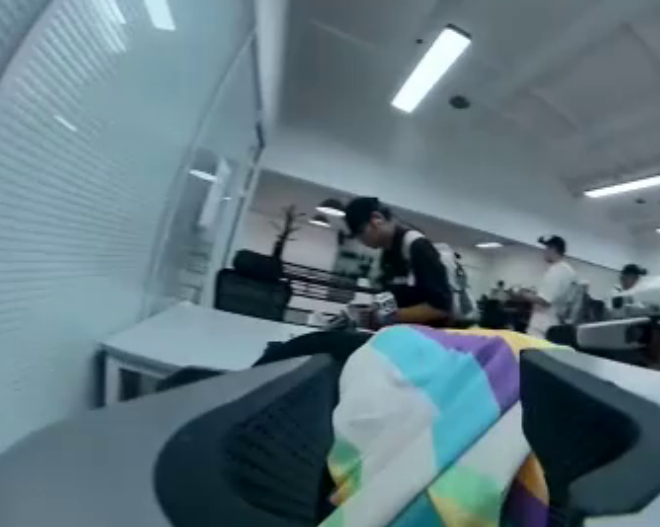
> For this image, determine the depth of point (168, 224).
Looks like 143.8 centimetres.
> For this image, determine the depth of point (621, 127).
Looks like 230.9 centimetres.
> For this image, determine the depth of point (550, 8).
Looks like 149.5 centimetres.
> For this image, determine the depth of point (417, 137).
Looks like 371.5 centimetres.
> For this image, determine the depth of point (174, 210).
Looks like 146.3 centimetres.
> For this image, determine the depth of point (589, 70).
Looks like 185.2 centimetres.
